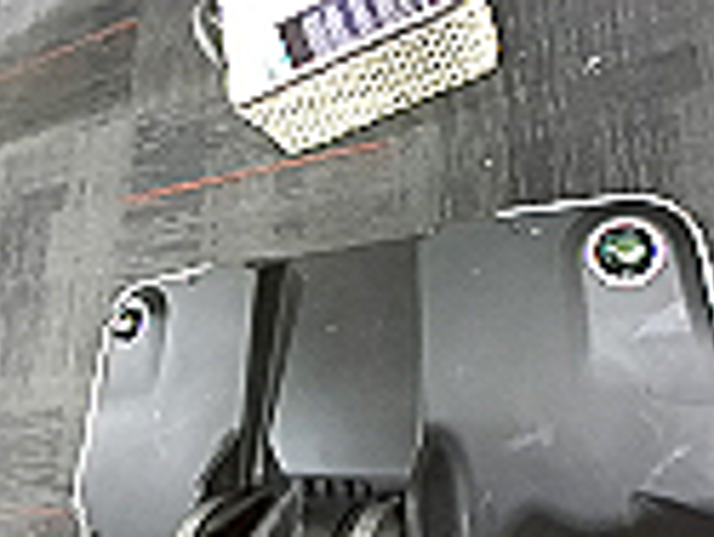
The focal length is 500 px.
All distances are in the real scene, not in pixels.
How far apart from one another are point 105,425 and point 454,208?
21.41 inches

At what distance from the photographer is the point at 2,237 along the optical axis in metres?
1.250

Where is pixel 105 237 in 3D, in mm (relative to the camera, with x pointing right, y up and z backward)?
(-536, 67, -1086)

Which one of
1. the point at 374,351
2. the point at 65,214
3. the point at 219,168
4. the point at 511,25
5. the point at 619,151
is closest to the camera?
the point at 374,351

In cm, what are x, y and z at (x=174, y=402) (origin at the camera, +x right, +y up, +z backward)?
(-19.7, -14.5, -54.5)

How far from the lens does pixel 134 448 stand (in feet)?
1.811

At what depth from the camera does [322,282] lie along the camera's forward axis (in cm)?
54.6

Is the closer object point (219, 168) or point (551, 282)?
point (551, 282)

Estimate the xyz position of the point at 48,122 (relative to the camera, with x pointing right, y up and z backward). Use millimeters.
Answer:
(-759, 359, -1256)

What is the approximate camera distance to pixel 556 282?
15.68 inches

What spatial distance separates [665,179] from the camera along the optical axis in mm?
631

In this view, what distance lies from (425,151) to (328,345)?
0.408 m

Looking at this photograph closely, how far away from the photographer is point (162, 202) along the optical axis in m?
1.029

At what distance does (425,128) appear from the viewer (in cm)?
80.2

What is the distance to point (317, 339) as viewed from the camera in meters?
0.528

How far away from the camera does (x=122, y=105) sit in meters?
1.142

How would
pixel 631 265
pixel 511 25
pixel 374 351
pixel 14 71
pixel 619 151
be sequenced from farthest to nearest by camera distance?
pixel 14 71 → pixel 511 25 → pixel 619 151 → pixel 374 351 → pixel 631 265

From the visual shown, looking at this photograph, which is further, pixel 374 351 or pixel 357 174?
pixel 357 174

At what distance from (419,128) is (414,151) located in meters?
0.039

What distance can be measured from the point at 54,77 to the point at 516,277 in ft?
4.381

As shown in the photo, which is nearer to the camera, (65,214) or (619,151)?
(619,151)

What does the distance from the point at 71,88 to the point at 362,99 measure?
859 mm

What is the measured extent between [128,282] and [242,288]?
1.926 feet
